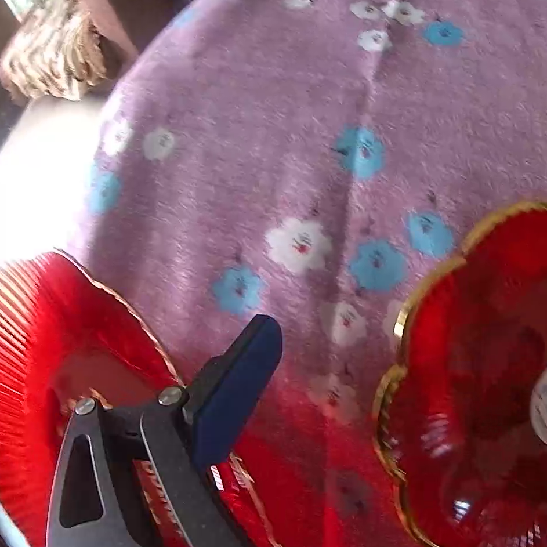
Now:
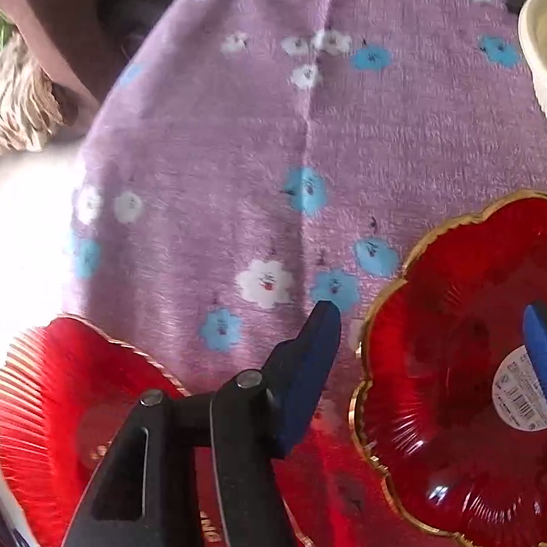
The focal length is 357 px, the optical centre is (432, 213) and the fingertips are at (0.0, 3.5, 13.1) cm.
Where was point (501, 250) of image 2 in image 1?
out of view
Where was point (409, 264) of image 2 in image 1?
[472, 243]
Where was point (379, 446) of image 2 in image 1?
[403, 444]
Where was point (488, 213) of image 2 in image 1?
out of view
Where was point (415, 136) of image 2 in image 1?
[485, 115]
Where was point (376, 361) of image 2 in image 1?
[415, 348]
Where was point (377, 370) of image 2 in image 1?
[415, 359]
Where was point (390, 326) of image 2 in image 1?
[437, 311]
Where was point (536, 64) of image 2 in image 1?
out of view
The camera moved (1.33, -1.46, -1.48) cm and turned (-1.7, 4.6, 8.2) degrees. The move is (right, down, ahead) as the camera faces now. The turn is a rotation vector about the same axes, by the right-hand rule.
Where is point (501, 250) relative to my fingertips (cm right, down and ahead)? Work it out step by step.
In image 1: out of view, so can't triangulate
Estimated depth ≈ 15.8 cm
Right of the camera = (x - centre x) · depth / focal length = (501 - 432) · 15.8 / 357 = 3.1 cm
Down from the camera = (y - centre y) · depth / focal length = (250 - 213) · 15.8 / 357 = 1.6 cm
From the fingertips = (right, down, depth) - fingertips = (3.1, 1.6, 15.8) - (0.0, 3.5, 13.1) = (3.1, -1.9, 2.7) cm
If I closed now, would that point be between the fingertips? no
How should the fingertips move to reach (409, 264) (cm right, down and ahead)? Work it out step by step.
In image 1: (472, 243)
Lens distortion: small
Without the rotation = (472, 243) rotated by (1.7, -4.6, -8.2) degrees = (446, 228)
Disparity in x = 446 - 409 = 37 px
Pixels from centre = 446 - 432 = 14 px
Depth = (focal length · move right - pixels from centre · move ahead) / disparity = (357 · 1.33 - 14 · (-1.48)) / 37 = (474.81 - (-20.72)) / 37 = 495.53 / 37 = 13.4 cm
Right of the camera = (x - centre x) · depth / focal length = (409 - 432) · 13.4 / 357 = -0.9 cm
Down from the camera = (y - centre y) · depth / focal length = (264 - 213) · 13.4 / 357 = 1.9 cm
From the fingertips = (right, down, depth) - fingertips = (-0.9, 1.9, 13.4) - (0.0, 3.5, 13.1) = (-0.9, -1.6, 0.3) cm
If I closed now, would that point be between the fingertips? maybe
